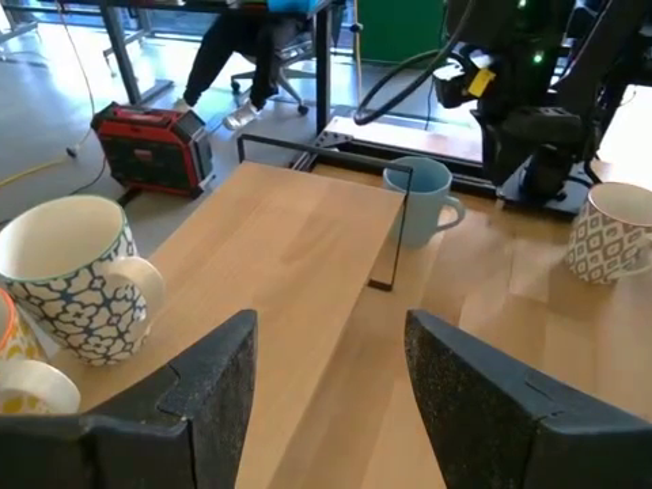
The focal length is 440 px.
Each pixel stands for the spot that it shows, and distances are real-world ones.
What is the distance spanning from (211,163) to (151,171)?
0.985 feet

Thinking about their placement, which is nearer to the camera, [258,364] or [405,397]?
[258,364]

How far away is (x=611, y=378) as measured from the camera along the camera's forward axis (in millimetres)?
487

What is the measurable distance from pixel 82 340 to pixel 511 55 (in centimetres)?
45.5

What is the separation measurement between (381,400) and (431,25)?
320.5cm

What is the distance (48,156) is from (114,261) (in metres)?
2.844

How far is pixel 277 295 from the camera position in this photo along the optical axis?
371mm

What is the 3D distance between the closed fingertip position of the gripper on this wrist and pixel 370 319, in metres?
0.440

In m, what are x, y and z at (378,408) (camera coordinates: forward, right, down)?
(0.455, 0.053, 0.169)

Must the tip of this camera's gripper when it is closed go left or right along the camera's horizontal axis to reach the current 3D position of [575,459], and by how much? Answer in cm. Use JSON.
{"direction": "right", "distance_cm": 2.9}

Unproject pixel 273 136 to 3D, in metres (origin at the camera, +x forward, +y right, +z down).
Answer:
(2.620, -0.319, -0.645)

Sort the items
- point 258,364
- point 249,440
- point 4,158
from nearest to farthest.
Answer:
point 249,440
point 258,364
point 4,158

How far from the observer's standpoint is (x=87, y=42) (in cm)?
388.4

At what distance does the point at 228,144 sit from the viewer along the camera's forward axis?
2.545 meters

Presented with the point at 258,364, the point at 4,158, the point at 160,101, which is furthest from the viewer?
the point at 160,101

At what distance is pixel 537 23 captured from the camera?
0.418 metres

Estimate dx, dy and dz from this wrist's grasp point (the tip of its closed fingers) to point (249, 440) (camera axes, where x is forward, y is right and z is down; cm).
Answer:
(16.9, -5.1, 10.7)

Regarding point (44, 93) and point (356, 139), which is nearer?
point (356, 139)

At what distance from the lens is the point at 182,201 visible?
7.258 feet

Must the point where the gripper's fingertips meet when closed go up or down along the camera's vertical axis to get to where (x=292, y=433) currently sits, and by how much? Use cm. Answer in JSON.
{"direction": "down", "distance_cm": 10.3}

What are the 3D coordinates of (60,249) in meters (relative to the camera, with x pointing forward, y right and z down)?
(0.260, -0.166, 0.003)

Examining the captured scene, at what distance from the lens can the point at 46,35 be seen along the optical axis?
4280 millimetres

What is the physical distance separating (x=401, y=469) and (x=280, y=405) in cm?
17.9

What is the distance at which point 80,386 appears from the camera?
0.300 m

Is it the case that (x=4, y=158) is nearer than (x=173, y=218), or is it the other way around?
(x=173, y=218)

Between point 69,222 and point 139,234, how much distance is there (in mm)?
1884

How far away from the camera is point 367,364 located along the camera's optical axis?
493 mm
